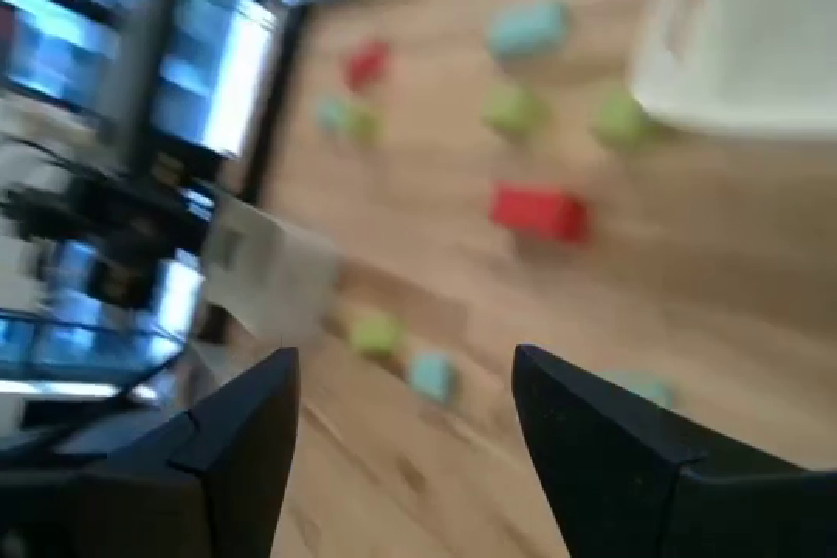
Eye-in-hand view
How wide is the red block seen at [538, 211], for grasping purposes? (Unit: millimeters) 32 mm
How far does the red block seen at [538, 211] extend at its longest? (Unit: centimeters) 6.5 cm
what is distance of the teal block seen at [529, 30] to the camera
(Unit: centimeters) 39.2 cm
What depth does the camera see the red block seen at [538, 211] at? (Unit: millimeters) 339 mm
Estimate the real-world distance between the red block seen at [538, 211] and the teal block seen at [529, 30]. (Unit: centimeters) 15.9 cm
